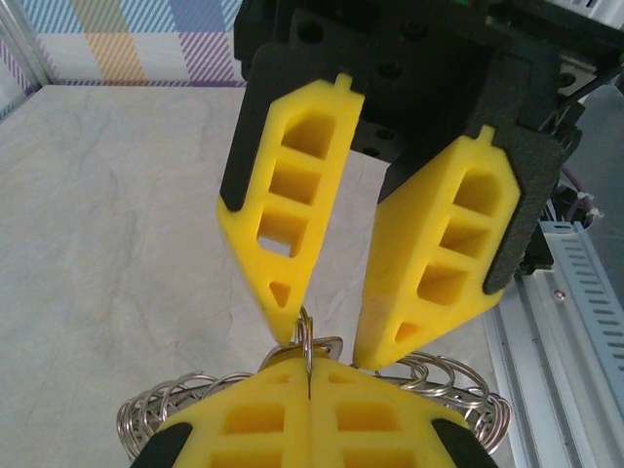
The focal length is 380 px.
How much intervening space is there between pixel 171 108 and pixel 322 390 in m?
0.648

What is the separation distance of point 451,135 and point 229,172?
0.055 m

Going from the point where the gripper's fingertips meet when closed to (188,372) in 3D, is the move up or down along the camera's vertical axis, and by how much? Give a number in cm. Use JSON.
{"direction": "down", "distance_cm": 8.5}

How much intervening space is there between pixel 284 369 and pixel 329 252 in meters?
0.332

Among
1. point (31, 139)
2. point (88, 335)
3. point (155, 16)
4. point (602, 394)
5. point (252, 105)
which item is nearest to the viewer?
point (252, 105)

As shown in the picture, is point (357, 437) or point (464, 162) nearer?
point (357, 437)

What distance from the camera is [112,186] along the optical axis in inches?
19.82

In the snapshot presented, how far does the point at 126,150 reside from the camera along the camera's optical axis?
557 millimetres

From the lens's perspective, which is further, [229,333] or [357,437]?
[229,333]

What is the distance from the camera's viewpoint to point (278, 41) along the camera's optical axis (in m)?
0.103

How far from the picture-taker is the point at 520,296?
36.7 centimetres

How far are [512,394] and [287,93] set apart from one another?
324 millimetres

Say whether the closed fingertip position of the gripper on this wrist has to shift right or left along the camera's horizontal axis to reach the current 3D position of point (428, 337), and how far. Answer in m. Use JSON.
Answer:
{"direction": "right", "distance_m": 0.029}

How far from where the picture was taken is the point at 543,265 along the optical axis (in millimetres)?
380

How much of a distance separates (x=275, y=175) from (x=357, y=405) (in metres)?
0.052

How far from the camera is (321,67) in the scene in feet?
0.278

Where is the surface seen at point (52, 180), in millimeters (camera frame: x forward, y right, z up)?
(517, -347, 74)

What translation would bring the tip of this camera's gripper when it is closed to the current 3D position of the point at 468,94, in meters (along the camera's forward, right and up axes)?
(0.002, 0.039, 0.070)

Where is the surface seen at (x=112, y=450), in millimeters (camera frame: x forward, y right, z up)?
(293, -150, -167)

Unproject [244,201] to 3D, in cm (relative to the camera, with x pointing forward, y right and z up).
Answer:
(8.6, -1.4, 0.8)

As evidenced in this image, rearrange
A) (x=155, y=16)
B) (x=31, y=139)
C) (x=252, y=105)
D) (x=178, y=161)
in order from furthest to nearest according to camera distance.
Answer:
(x=155, y=16), (x=31, y=139), (x=178, y=161), (x=252, y=105)

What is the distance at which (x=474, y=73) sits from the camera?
0.095 m

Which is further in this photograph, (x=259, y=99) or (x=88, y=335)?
(x=88, y=335)

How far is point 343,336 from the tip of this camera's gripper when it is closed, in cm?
26.3

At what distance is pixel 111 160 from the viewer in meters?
0.542

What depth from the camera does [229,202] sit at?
0.281 feet

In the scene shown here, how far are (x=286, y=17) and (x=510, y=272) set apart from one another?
8.5cm
